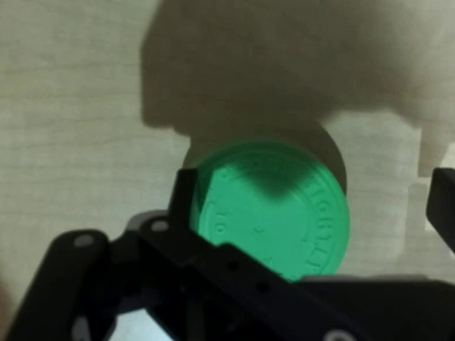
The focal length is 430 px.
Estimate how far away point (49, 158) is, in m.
0.18
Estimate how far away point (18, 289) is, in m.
0.19
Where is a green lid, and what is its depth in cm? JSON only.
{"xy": [269, 208], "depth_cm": 16.6}
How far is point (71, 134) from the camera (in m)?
0.18
